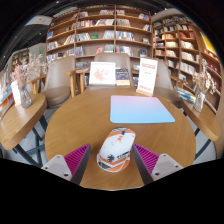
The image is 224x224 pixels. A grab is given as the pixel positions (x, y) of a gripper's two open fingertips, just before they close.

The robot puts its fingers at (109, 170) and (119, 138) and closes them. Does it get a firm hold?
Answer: No

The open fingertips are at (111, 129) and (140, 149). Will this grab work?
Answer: Yes

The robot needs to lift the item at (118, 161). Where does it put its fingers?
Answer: [[95, 148], [135, 151]]

